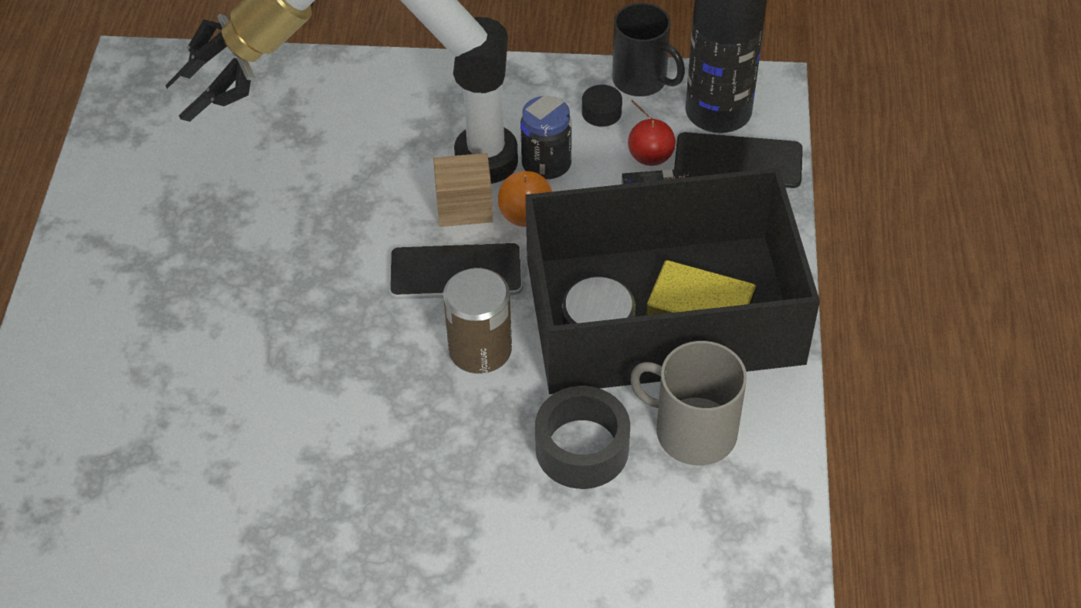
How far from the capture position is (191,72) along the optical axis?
1965 millimetres

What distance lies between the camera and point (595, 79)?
83.67 inches

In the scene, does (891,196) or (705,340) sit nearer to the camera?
(705,340)

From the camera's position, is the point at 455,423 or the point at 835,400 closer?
the point at 455,423

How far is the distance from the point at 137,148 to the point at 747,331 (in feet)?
2.75

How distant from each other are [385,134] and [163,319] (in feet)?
1.27

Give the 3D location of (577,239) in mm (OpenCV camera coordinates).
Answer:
(44, -77, 1906)

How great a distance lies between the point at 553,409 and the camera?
1743mm

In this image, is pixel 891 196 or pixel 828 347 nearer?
pixel 828 347

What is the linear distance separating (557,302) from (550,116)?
0.24 meters

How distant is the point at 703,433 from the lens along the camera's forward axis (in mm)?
1702

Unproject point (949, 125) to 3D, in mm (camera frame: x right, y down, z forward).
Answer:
(753, -329, 2930)

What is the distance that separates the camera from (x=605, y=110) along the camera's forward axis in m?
2.05

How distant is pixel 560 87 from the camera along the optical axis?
2117 mm

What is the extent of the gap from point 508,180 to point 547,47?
46.54 inches

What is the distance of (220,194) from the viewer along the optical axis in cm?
200.6

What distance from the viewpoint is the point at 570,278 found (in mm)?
1914
